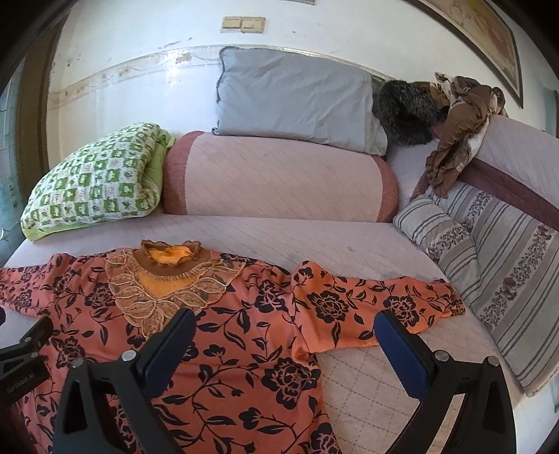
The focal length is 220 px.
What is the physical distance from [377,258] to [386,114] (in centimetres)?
62.8

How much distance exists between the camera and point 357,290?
0.38 meters

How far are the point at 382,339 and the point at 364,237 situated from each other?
51.8 cm

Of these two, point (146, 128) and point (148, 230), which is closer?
point (148, 230)

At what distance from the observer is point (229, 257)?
40.2 cm

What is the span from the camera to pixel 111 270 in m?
0.31

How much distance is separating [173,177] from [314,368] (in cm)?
60.2

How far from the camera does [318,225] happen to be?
2.021ft

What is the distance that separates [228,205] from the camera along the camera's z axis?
60.1 cm

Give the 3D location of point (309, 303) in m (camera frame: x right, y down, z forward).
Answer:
(0.040, 0.087, 0.317)

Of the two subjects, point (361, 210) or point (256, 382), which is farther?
point (361, 210)

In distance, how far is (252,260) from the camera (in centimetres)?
40.5

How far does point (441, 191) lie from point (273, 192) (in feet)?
1.91

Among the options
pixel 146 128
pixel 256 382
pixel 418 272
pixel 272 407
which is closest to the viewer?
pixel 272 407

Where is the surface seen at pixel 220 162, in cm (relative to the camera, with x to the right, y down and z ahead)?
(-18.0, -24.1, 57.1)

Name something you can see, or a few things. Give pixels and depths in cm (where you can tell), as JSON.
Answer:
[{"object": "brown cloth", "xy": [457, 129]}, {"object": "grey pillow", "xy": [296, 97], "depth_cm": 60.4}, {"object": "pink bolster", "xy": [279, 174], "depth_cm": 60.4}]

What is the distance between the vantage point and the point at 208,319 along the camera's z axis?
290mm

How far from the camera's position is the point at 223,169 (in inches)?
22.56
